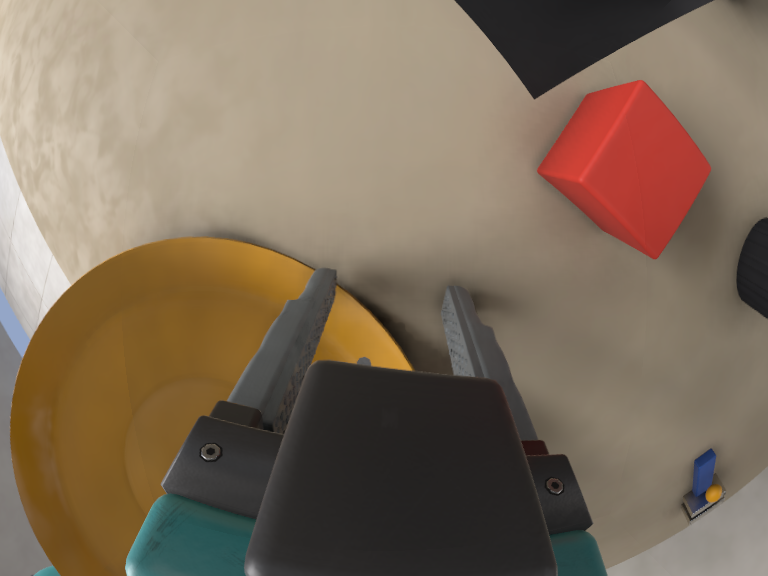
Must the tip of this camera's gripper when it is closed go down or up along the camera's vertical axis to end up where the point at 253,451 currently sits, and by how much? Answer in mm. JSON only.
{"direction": "down", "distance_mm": 29}

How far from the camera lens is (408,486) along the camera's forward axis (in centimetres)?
3.1

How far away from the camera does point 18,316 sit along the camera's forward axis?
1431 mm

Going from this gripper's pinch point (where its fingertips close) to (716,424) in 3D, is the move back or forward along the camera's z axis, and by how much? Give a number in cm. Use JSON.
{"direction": "forward", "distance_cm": 2.7}

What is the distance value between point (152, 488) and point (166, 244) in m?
0.145

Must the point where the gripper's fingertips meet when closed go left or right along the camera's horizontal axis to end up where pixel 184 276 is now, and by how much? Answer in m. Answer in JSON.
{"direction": "left", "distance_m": 0.119}

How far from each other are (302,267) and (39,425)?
0.199 meters

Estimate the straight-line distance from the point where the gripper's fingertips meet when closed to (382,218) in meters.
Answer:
0.037

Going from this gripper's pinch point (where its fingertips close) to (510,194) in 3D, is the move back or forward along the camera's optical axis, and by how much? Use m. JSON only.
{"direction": "back", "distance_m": 0.018}

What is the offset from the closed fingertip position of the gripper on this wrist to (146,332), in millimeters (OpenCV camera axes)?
(-144, 24, -5)

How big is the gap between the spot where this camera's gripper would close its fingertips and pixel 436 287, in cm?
2.5

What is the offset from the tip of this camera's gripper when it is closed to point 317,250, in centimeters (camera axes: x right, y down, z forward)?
(-3.8, -2.2, 0.4)

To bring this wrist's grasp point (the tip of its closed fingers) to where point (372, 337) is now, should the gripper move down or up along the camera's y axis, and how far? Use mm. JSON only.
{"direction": "down", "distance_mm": 25}

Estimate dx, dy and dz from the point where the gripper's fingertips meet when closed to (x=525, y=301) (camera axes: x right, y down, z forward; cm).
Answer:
(7.4, 0.5, 0.2)

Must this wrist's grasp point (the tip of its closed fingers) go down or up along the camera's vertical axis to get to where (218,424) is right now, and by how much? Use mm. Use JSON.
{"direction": "down", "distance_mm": 26}

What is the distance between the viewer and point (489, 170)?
147 mm

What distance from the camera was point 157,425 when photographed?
15.3cm

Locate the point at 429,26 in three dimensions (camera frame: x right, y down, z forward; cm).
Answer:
(2.1, -12.2, 12.2)

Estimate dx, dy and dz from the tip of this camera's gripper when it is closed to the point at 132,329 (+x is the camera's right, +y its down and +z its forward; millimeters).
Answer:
(-154, 23, -9)

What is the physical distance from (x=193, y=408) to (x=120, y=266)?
3.63 inches
